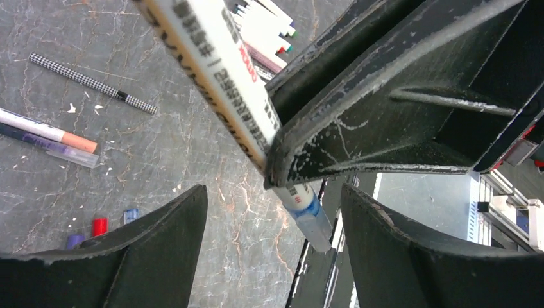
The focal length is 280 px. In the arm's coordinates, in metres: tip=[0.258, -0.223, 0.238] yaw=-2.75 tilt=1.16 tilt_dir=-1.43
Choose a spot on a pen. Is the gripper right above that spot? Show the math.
Pen: pixel (59, 150)
Where the gripper would land: (272, 189)
Error right in the image ≈ -0.131 m
Error up in the image ≈ 0.053 m
Image right, in the arm's axes = (cos(yaw), sin(yaw)) = (cos(-2.75), sin(-2.75)) = (-0.924, -0.382)
Image up, in the arm's axes = (-sin(yaw), cos(yaw)) = (0.382, -0.924)
Move = error right × image right + error up × image up = -0.131 × (-0.924, -0.382) + 0.053 × (0.382, -0.924) = (0.141, 0.001) m
New position = tip + move = (0.258, -0.223) + (0.141, 0.001) = (0.399, -0.222) m
Distance to move = √(0.141² + 0.001²) = 0.141 m
Lined up (within 0.02 m)? 0.141 ≥ 0.02, so no
